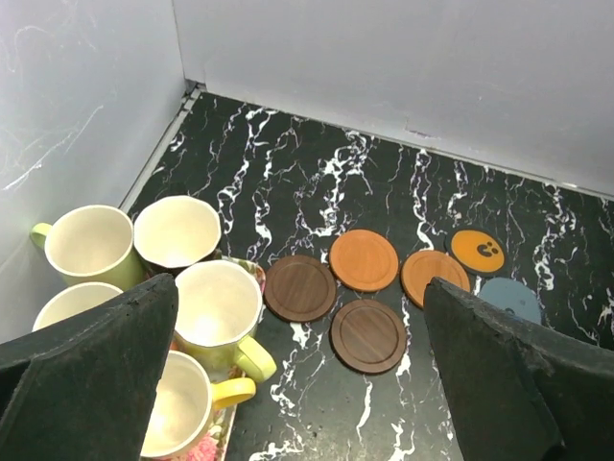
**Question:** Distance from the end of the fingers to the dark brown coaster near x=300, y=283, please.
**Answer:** roughly 14.2 in

